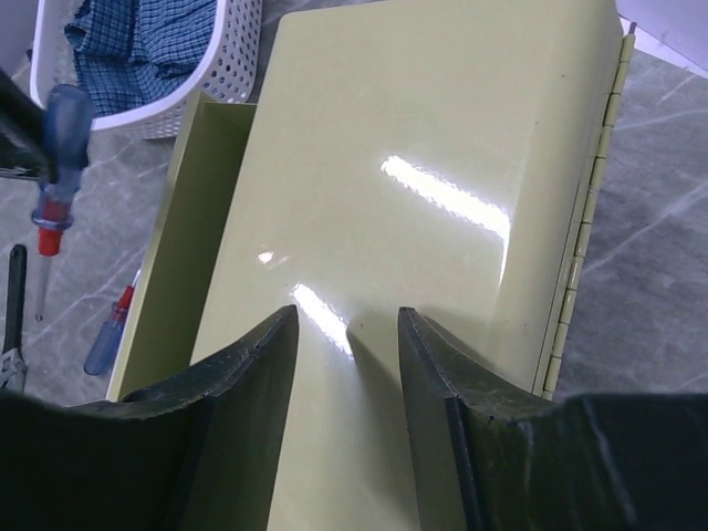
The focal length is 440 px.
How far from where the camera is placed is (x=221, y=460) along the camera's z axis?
0.244 feet

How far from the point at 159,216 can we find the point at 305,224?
0.155 metres

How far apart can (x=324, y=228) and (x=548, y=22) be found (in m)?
0.106

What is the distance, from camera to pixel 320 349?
6.60 inches

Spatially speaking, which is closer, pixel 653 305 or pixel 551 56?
pixel 551 56

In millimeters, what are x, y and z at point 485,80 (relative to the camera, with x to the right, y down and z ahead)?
(43, -64, 152)

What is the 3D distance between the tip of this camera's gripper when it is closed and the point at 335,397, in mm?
34

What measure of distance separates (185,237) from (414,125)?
20.0 cm

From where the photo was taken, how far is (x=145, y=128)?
43.4 centimetres

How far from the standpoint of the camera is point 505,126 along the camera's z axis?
0.479 feet

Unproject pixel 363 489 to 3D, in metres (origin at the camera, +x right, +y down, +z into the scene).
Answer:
(0.000, 0.079, 0.152)

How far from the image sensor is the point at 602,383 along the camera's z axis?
0.980 ft

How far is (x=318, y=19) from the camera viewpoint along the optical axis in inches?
7.63

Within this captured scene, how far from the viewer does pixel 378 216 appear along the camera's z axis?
164 mm

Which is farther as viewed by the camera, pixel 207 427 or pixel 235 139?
pixel 235 139

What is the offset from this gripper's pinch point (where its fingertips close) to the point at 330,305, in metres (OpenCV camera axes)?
(-0.007, -0.002, 0.019)

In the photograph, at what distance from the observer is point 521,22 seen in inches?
5.83

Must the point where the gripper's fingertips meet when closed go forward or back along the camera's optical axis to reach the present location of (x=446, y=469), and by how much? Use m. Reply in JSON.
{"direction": "back", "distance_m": 0.083}

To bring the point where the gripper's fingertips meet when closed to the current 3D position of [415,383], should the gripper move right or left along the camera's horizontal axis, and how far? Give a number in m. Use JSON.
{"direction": "right", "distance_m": 0.018}

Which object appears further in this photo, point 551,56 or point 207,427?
point 551,56

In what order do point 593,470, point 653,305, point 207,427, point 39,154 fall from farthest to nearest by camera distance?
point 653,305 > point 39,154 > point 207,427 > point 593,470

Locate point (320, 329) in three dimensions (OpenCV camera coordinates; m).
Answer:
(-0.016, 0.025, 0.169)

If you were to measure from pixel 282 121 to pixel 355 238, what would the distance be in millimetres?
70

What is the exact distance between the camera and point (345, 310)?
0.540ft

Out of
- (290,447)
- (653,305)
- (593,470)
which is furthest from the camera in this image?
(653,305)

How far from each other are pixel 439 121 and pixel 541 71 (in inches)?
1.44

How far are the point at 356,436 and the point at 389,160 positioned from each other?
0.102 meters
